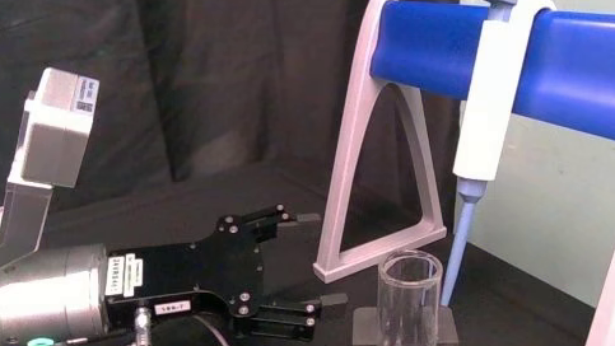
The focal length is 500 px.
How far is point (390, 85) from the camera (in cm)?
50.0
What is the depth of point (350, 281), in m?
0.522
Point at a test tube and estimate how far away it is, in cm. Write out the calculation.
Location: (406, 266)
Edge pixels: (380, 337), (436, 339)
Size in pixels = sqrt((436 - 380)^2 + (339 - 337)^2) = 56 px
Real size ≈ 1.6 cm
Depth = focal length * real size / size in pixels = 500 * 1.6 / 56 = 14.3 cm
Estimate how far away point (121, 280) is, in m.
0.314
